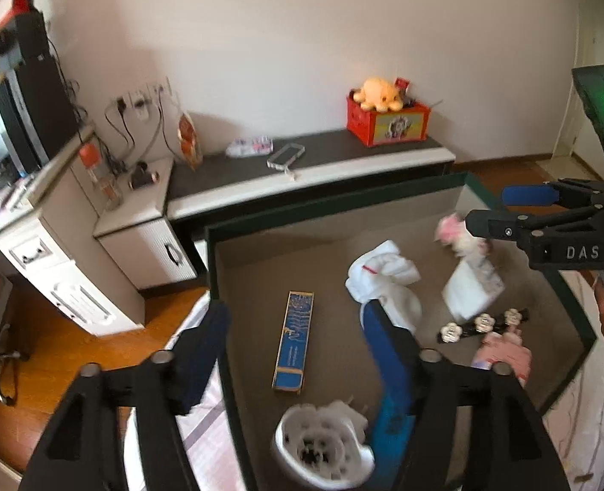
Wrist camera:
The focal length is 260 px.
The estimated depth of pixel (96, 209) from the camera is 744 mm.
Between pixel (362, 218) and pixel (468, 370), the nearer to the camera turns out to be pixel (468, 370).
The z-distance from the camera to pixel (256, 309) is 207 mm.
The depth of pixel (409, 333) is 89 mm.
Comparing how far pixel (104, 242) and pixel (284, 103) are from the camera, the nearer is pixel (104, 242).
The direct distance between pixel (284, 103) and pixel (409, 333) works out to 1094 mm.
